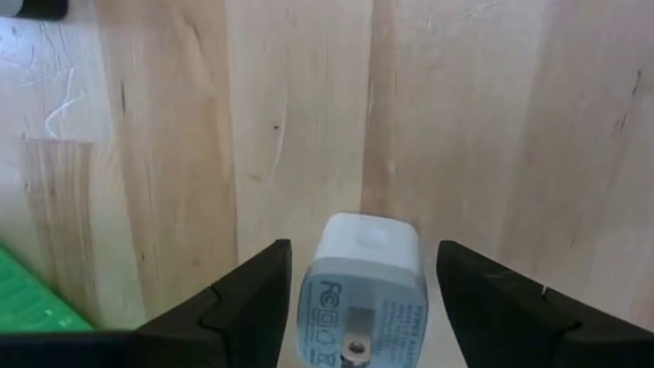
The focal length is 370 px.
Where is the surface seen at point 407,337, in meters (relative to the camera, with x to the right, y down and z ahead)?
(0.021, 0.040, 0.094)

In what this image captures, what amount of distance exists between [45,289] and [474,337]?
0.167m

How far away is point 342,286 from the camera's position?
93mm

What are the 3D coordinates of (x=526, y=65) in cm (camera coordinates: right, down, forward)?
(5.8, -3.5, 10.6)

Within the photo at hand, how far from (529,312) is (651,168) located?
0.275ft

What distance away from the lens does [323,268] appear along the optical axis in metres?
0.095

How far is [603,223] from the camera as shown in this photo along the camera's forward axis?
0.380 ft

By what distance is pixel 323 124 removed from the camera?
0.120 metres

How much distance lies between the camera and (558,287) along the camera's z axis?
12.5 centimetres

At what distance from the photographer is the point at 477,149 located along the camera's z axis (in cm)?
11.6

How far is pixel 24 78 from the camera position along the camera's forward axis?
131 millimetres

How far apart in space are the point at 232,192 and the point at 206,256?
2.9 cm

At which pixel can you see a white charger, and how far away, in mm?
(357, 297), 93 mm

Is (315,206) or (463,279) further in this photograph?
(315,206)

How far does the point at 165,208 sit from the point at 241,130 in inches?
1.72

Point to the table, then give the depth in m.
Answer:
[511, 119], 0.112 m

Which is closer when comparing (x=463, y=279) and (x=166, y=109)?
(x=463, y=279)

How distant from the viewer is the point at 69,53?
0.412 ft
